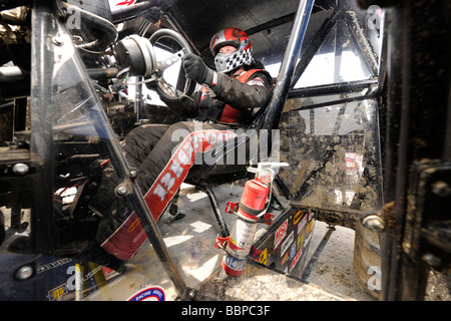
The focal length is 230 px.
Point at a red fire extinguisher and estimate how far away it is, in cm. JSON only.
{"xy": [248, 218], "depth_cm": 78.5}
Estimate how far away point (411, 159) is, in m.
0.438
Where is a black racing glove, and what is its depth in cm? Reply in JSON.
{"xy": [197, 69], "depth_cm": 106.5}
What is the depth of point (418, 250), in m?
0.430
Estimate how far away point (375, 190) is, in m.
1.201
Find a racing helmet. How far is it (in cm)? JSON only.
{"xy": [233, 56], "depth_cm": 155.1}
